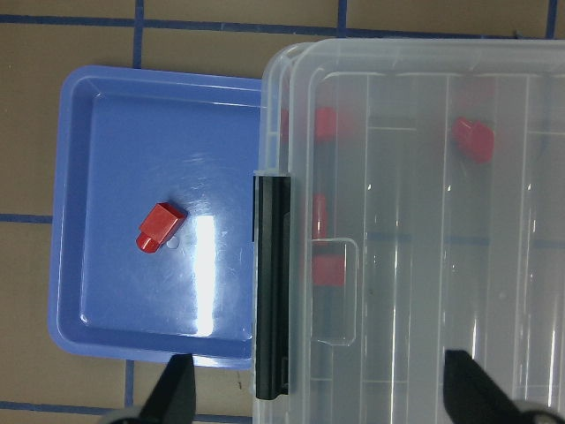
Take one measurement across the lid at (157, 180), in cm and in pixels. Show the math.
True span ≈ 32.7 cm
Edges: (148, 359), (163, 72)
Span in the image = sqrt((163 - 148)^2 + (359 - 72)^2) = 287 px
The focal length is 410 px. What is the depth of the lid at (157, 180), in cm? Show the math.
Depth = focal length * true span / span in the image = 410 * 32.7 / 287 = 46.7 cm
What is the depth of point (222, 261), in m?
0.486
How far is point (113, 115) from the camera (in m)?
0.478
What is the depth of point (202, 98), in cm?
47.0
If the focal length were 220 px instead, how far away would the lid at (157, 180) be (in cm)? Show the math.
Depth = focal length * true span / span in the image = 220 * 32.7 / 287 = 25.1 cm
